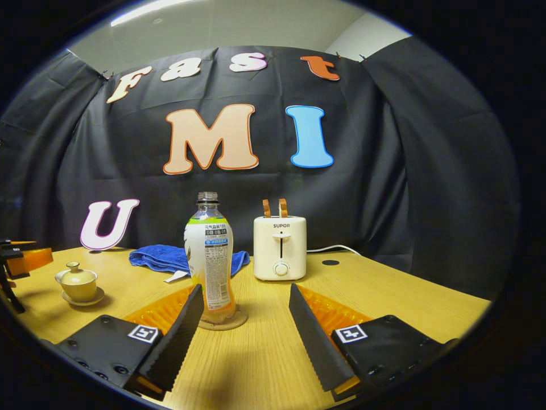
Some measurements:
Tell me the distance from the viewpoint to the surface at (228, 125).
A. 67.7 cm B. 123.3 cm C. 224.5 cm
=> A
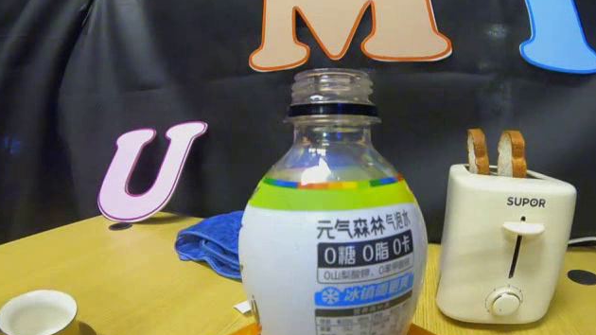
Tell me the distance from the viewpoint to the surface at (503, 93).
A. 45.8 cm B. 98.3 cm C. 452.5 cm D. 210.9 cm
=> A
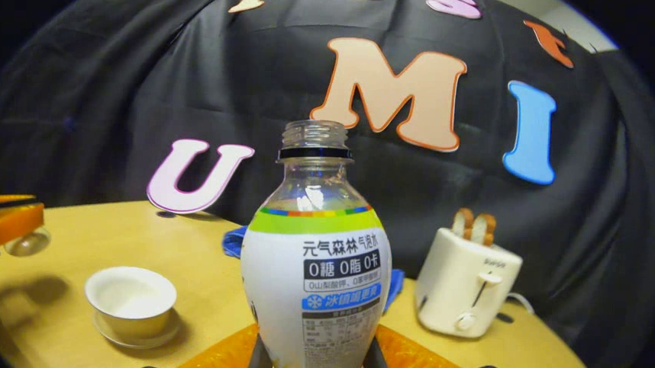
Tell me the distance from the viewpoint to the surface at (329, 72).
A. 37.5 cm B. 66.3 cm
=> B
